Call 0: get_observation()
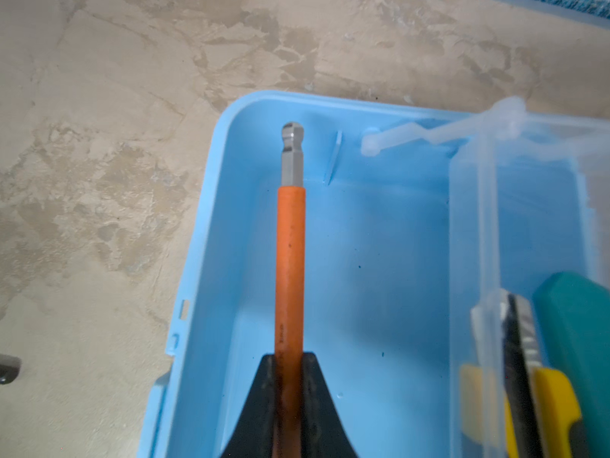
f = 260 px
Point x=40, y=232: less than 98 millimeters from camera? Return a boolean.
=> false
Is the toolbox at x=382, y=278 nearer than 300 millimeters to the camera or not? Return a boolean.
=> true
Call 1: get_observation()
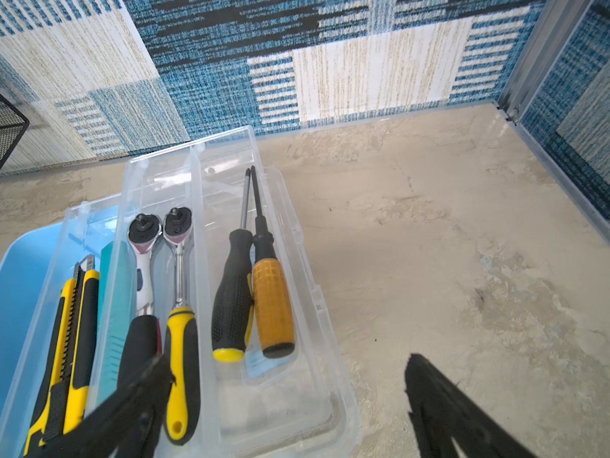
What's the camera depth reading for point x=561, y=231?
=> 301 millimeters
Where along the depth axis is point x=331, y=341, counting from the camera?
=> 260 millimeters
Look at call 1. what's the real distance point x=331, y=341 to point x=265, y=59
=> 380 millimeters
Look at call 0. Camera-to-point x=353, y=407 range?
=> 157 millimeters
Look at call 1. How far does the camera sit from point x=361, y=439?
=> 218 millimeters
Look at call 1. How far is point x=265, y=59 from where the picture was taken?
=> 388 millimeters
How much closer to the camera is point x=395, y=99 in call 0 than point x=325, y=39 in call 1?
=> 174 millimeters
